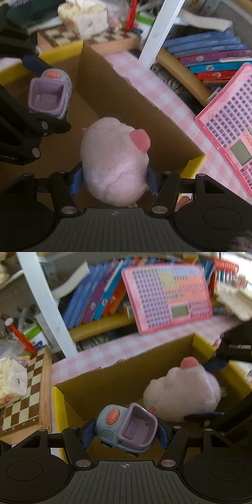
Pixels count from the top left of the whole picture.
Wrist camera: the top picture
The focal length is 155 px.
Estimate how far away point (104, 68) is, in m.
0.21
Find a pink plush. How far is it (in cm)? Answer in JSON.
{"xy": [114, 165], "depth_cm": 11.1}
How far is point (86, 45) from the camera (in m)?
0.21
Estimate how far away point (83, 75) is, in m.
0.25
